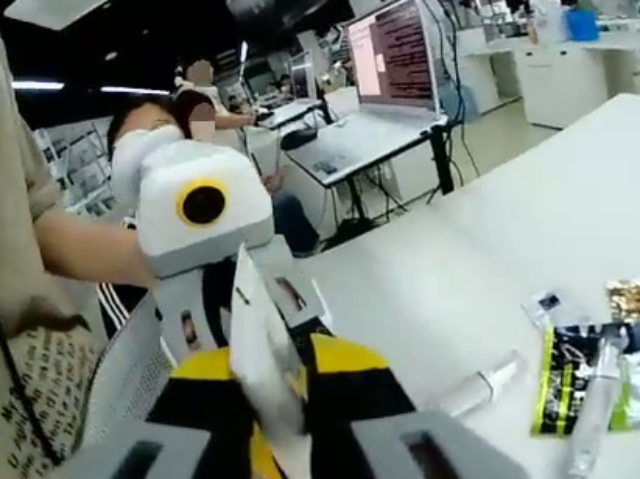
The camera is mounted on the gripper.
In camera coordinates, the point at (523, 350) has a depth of 26.2 centimetres.
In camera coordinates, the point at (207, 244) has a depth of 17.1 centimetres.
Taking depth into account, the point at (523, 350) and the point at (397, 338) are 14.2 centimetres apart.
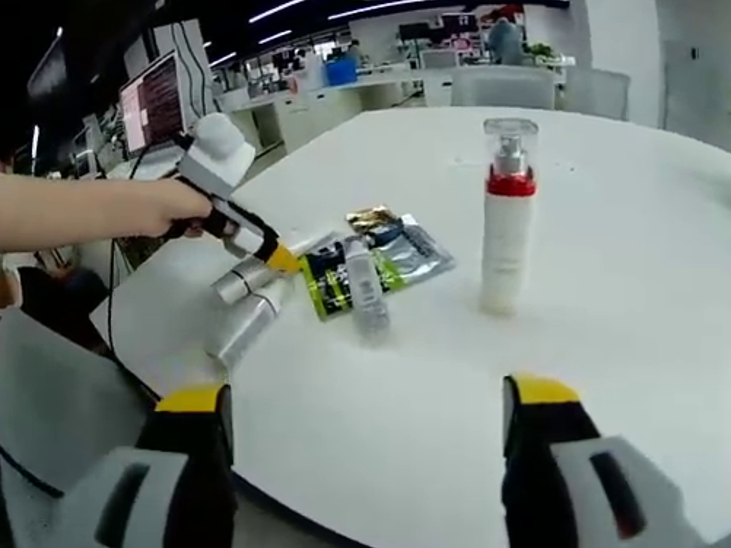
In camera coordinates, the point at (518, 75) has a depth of 89.8 centimetres.
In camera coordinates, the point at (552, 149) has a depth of 54.1 centimetres.
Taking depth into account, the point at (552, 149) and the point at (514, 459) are 67.6 centimetres apart.
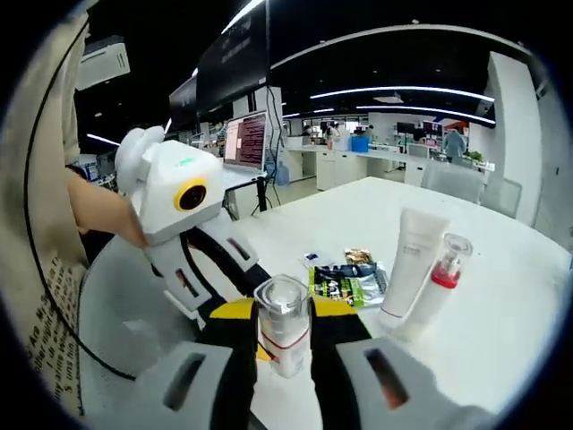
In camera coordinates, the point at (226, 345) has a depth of 5.7 centimetres.
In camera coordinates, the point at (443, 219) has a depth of 14.6 centimetres.
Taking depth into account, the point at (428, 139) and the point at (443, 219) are 505.1 centimetres apart.
